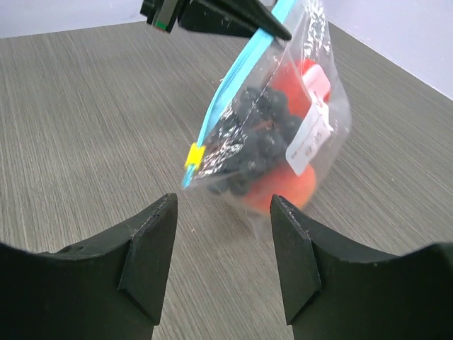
What direction should the gripper shift laterally to get farther from the yellow zip slider @ column 195, row 152?
right

To place the yellow zip slider @ column 195, row 152 at the teal zip strip @ column 262, row 39, would a person move it down or up in the picture?
up

Is the teal zip strip @ column 262, row 39 to be moved right or left in the image to line up with the gripper, which stays still?
left

